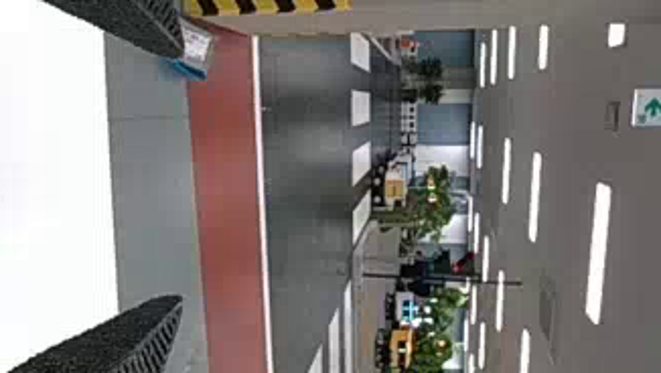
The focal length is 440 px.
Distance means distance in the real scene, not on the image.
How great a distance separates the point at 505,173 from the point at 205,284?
23.831ft

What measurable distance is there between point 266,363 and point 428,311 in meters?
7.811

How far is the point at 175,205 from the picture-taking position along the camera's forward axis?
84.80 inches

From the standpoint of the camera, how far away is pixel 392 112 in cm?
1248.7

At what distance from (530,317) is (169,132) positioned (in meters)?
6.005

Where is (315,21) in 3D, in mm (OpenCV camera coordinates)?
(-80, -905, 2390)

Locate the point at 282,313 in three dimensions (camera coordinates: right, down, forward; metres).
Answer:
(-0.396, 1.075, 3.786)

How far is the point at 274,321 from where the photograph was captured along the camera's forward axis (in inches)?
141.95

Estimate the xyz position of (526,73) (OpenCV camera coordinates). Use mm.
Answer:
(3209, -1845, 6929)

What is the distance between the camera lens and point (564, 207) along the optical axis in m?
4.839

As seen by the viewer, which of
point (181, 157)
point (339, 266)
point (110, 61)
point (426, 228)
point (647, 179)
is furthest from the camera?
point (426, 228)

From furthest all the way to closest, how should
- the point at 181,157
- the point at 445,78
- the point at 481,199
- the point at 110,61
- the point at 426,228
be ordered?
the point at 445,78 → the point at 481,199 → the point at 426,228 → the point at 181,157 → the point at 110,61

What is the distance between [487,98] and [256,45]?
31.768 ft

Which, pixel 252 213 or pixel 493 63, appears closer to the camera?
pixel 252 213

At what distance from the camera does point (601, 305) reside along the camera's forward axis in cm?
374.0

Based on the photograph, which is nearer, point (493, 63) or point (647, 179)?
point (647, 179)

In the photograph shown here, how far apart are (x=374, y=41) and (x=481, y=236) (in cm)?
605.7

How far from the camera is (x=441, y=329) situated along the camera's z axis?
10291 mm

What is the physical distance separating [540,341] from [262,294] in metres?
4.297

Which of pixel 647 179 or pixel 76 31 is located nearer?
pixel 76 31

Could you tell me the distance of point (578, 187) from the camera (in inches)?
172.89

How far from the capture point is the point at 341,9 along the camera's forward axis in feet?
6.637

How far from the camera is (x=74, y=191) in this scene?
18.99 inches
